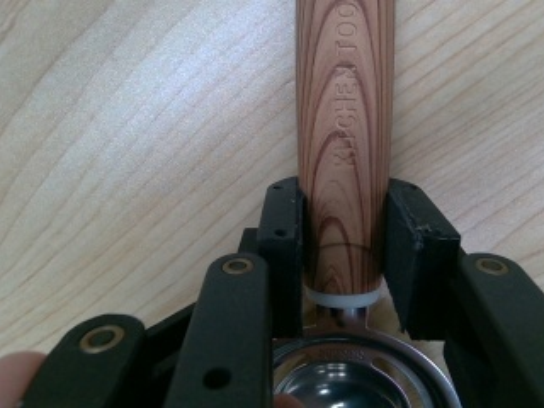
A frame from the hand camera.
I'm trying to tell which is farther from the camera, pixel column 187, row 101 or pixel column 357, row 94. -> Pixel column 187, row 101
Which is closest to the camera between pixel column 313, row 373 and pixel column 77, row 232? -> Pixel column 313, row 373
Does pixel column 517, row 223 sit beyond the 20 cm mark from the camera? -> No
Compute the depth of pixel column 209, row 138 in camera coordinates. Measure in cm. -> 11 cm
